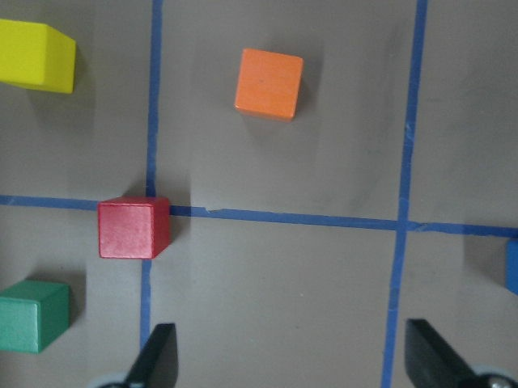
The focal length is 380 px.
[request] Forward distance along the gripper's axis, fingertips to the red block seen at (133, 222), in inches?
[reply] approx. 6.3 inches
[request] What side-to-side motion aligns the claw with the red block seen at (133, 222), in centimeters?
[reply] left 11.9 centimeters
